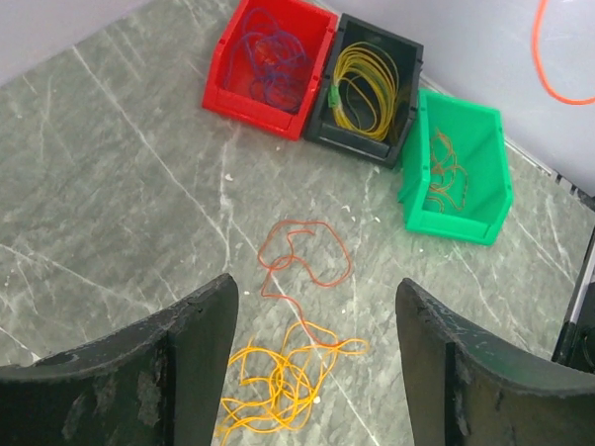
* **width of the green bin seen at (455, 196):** 13 cm
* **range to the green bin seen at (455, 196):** 59 cm
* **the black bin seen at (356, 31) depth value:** 57 cm
